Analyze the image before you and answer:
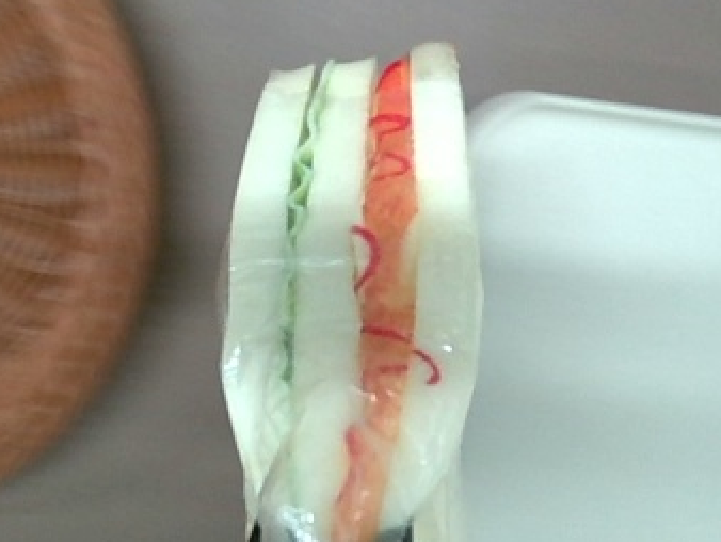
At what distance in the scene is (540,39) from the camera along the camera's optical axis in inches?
13.52

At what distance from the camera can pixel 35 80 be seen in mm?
343

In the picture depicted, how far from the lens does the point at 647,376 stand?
1.202 ft

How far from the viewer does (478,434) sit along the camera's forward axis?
37.6cm

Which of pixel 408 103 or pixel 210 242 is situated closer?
pixel 408 103

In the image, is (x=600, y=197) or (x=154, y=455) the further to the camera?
(x=154, y=455)

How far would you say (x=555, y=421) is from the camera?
37.3 cm

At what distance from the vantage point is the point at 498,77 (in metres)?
0.347

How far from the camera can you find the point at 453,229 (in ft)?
0.482

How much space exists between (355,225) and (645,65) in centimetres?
24.2

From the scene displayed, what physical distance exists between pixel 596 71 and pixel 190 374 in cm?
22.3

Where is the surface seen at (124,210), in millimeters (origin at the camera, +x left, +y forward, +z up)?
(85, 306, 22)

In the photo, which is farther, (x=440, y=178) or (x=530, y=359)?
(x=530, y=359)

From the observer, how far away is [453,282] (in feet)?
0.469

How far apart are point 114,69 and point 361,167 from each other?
6.89 inches

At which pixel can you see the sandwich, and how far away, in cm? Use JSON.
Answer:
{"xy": [355, 314], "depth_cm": 14.2}

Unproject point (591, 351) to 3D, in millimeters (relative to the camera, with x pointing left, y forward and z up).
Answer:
(-104, 365, -36)

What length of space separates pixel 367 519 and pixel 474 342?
3.4 centimetres
